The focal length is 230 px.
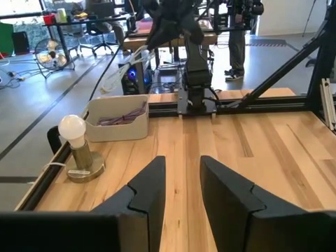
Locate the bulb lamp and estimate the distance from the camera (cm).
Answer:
(75, 143), 50.6 cm

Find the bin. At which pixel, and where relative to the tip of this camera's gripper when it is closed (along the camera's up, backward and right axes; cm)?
[117, 115], offset (5.4, -65.0, -17.6)

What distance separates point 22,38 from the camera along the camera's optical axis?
454.6cm

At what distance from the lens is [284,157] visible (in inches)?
21.58

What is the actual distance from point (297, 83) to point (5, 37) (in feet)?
17.46

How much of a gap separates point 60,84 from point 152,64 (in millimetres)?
1622

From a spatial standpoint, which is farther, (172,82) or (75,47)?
(75,47)

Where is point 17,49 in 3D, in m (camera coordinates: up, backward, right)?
(1.613, -4.672, -3.161)

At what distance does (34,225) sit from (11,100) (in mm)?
3945

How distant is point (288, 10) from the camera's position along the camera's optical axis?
4.59m

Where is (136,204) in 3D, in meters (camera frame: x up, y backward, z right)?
(-0.021, -0.061, -0.009)

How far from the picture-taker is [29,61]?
4.60 meters

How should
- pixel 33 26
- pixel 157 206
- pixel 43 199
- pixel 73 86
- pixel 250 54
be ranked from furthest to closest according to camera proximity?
pixel 33 26, pixel 250 54, pixel 73 86, pixel 43 199, pixel 157 206

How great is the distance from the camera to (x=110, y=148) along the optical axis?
63.1 centimetres

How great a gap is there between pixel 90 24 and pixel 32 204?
152.54 inches

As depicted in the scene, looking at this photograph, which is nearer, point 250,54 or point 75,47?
point 250,54

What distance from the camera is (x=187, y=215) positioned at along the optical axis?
0.43 metres

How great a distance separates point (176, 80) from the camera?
8.830 feet

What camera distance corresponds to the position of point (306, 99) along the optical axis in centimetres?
71.2
